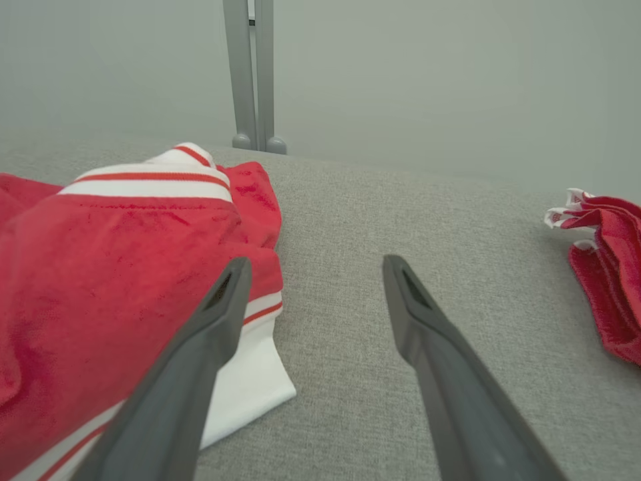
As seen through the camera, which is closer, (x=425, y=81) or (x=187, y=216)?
(x=187, y=216)

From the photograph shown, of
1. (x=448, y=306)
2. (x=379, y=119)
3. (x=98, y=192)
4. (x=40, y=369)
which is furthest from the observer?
(x=379, y=119)

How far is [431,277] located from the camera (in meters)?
0.23

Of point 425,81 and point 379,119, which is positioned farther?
point 379,119

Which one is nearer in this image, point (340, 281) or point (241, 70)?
point (340, 281)

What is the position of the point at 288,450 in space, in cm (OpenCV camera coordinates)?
(-1.4, 9.4, 14.7)

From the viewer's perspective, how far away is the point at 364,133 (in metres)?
0.63

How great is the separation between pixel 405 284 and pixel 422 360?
0.87 inches

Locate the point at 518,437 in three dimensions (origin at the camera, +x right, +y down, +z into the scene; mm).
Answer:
(34, 34, 57)

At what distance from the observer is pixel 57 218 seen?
0.377 ft

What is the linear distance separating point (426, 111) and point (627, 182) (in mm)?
415

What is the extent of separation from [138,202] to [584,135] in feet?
2.37

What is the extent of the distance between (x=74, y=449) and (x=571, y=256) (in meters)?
0.33

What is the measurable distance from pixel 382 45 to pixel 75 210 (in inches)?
21.30

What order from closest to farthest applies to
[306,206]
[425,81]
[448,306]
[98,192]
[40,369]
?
[40,369], [98,192], [448,306], [306,206], [425,81]

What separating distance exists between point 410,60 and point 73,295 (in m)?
0.58

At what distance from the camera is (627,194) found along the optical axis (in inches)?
25.50

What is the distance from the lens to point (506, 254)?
26.2cm

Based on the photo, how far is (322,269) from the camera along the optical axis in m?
0.23

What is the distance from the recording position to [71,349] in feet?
0.34

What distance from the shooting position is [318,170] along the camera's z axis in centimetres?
34.2

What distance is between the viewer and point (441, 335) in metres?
0.08

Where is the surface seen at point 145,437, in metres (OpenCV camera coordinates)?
(-0.030, 0.034, 0.054)
